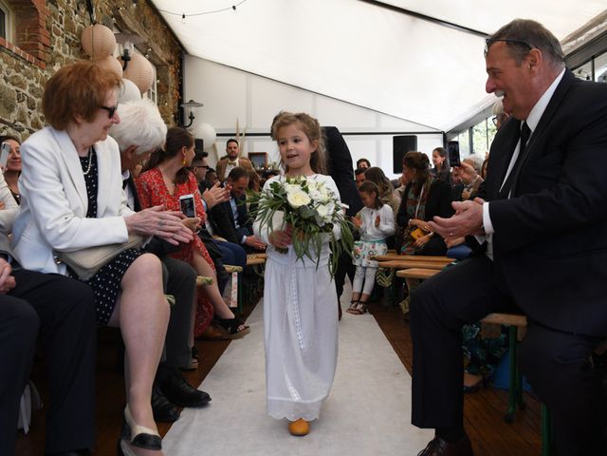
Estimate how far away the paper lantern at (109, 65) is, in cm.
660.9
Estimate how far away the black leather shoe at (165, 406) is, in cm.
250.4
